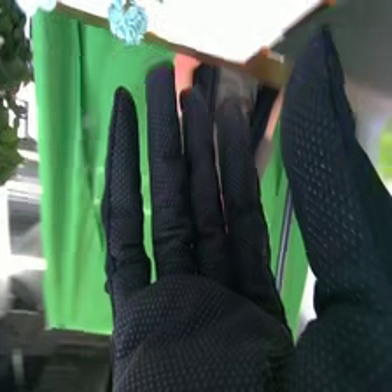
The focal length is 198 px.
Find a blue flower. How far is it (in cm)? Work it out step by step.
Location: (130, 21)
Edges: (109, 22), (146, 22)
Apparent span = 146 - 109 = 37 px
True span ≈ 4.1 cm
Distance = focal length · true span / apparent span = 198 · 4.1 / 37 = 21.9 cm
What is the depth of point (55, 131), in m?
1.218
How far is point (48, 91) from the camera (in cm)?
117.9
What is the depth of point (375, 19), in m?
0.167
